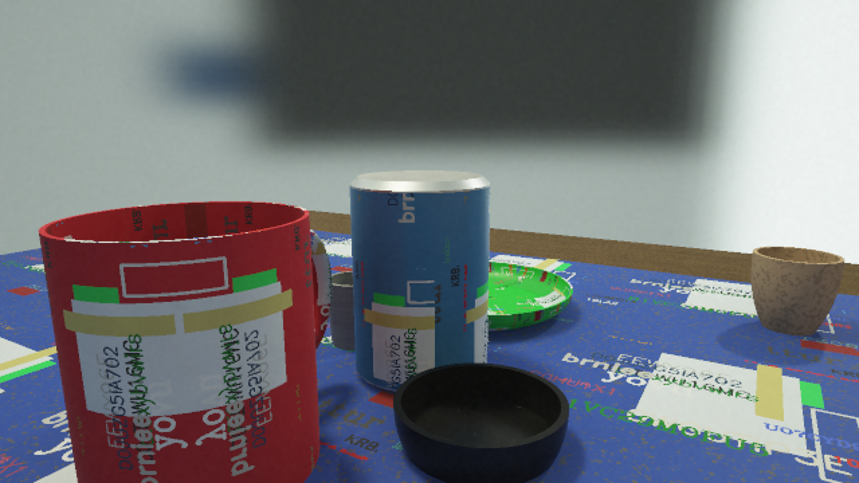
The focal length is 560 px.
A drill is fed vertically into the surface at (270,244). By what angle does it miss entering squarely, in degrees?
90
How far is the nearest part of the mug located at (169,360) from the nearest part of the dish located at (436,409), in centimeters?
3.1
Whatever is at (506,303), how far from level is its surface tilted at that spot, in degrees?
0
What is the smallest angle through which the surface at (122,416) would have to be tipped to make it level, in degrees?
90
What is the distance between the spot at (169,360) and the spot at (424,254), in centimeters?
12.5
